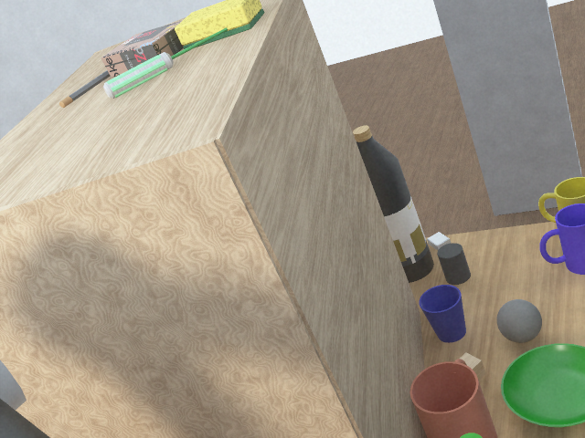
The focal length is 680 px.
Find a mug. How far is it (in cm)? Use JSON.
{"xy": [448, 395], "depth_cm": 96.0}
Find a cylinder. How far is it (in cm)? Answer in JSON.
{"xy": [453, 264], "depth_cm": 121.3}
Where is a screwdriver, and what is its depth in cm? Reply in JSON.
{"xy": [147, 70], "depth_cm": 71.9}
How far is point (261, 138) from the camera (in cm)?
59.0
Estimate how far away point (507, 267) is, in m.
1.224
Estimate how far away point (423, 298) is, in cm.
112.6
